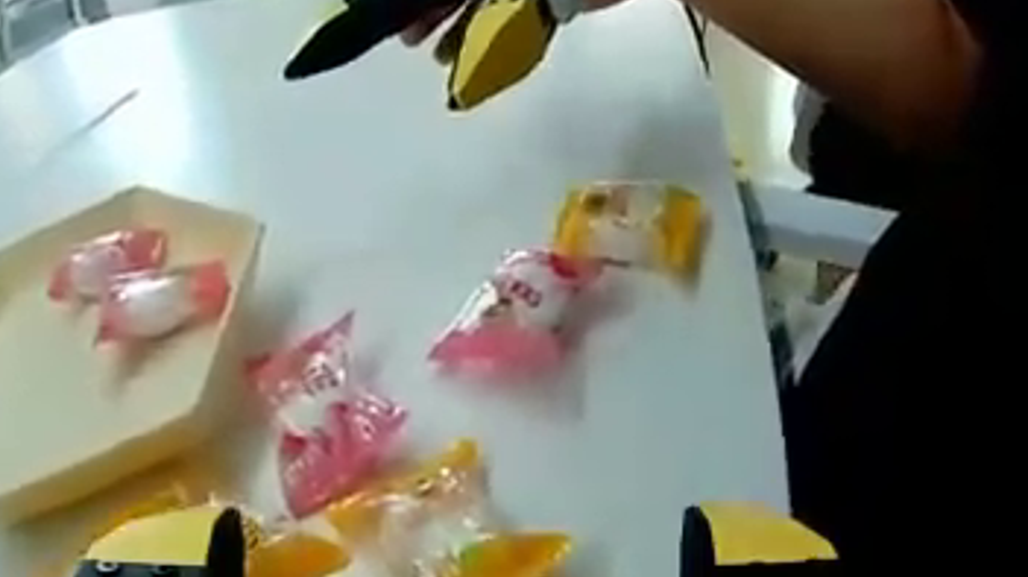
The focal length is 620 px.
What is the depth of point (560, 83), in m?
0.44
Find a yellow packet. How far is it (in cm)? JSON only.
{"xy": [426, 525], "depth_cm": 15.2}
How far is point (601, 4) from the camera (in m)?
0.33
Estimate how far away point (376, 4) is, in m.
0.30
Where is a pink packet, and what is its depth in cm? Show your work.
Pixel: (511, 326)
Edges: (471, 296), (566, 335)
Apparent size = √((566 − 471)² + (335 − 296)²) = 103 px
Actual size ≈ 3.8 cm
Depth = focal length × actual size ÷ apparent size = 620 × 3.8 ÷ 103 = 22.9 cm
